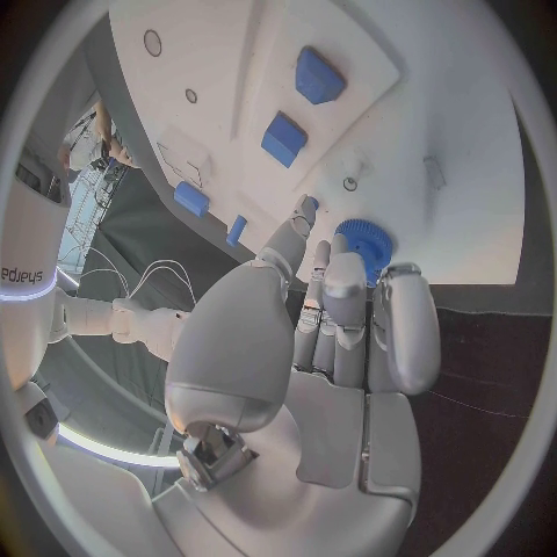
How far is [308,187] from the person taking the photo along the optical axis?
0.413 feet

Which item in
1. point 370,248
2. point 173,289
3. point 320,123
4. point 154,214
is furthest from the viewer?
point 173,289

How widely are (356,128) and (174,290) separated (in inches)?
51.94

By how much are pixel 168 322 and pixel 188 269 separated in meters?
0.78

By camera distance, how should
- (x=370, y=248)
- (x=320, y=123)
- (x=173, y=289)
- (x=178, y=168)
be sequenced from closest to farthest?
(x=320, y=123), (x=370, y=248), (x=178, y=168), (x=173, y=289)

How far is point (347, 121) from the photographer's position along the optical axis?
6.1 cm

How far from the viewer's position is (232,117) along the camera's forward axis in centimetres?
8.8

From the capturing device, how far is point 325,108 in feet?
0.20

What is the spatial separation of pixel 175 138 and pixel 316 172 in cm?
16.0

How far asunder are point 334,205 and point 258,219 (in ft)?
0.36

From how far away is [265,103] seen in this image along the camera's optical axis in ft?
0.24

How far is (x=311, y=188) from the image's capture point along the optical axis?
125 millimetres

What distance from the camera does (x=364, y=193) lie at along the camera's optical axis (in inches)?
3.91

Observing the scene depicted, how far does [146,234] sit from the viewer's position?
86.7 cm

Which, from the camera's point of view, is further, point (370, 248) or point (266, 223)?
point (266, 223)

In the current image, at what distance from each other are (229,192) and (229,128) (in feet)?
0.35

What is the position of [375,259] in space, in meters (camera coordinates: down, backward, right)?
(-0.015, -0.128, 0.086)

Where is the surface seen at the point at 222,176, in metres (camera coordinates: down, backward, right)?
(-0.105, -0.175, -0.075)

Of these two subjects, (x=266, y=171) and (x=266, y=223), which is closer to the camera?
(x=266, y=171)

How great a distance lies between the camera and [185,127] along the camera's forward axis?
0.12 m

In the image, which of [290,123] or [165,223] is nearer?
[290,123]

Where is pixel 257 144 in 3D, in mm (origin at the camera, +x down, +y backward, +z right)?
(-86, -106, -19)

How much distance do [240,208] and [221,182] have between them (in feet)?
0.13
